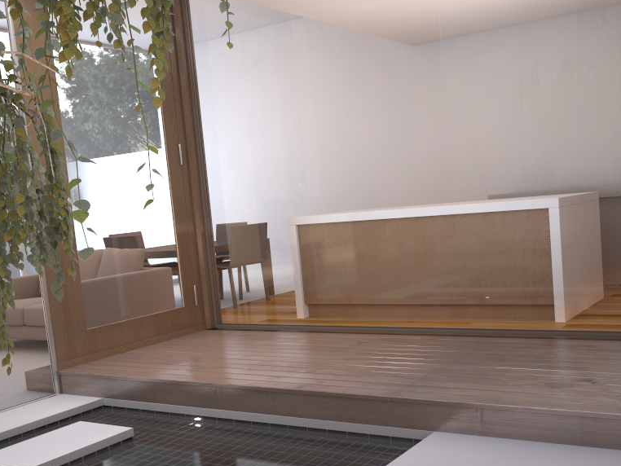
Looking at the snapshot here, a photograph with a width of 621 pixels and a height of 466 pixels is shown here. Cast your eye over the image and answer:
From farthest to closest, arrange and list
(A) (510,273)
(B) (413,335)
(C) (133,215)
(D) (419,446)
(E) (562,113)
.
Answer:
(C) (133,215) → (B) (413,335) → (A) (510,273) → (E) (562,113) → (D) (419,446)

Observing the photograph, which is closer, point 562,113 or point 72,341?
point 562,113

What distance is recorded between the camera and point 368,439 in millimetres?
2961

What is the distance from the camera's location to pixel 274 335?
468 centimetres

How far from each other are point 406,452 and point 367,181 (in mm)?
2041

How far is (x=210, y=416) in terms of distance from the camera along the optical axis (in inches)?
144

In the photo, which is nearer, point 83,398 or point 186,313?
point 83,398

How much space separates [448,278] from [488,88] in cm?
111

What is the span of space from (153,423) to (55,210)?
214 centimetres

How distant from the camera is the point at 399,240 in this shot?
4168mm

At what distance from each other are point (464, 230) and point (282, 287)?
4.81 ft

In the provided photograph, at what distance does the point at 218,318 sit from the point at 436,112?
2293mm

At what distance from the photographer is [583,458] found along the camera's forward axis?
2263 mm

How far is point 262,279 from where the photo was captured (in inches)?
194

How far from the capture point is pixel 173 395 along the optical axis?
3.81 metres

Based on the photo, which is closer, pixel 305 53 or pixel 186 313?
pixel 305 53

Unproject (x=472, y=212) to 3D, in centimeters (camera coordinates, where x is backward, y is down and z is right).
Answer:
(-383, -12, 91)

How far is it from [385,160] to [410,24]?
802 millimetres

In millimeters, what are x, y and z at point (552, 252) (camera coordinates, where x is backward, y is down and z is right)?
(-3529, 101, 1288)

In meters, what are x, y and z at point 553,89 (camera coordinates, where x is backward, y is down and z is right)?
(-3.45, -0.76, 1.25)

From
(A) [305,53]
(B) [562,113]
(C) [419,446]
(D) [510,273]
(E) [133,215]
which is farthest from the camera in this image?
(E) [133,215]

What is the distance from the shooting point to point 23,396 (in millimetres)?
4294

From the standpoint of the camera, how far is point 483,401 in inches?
104
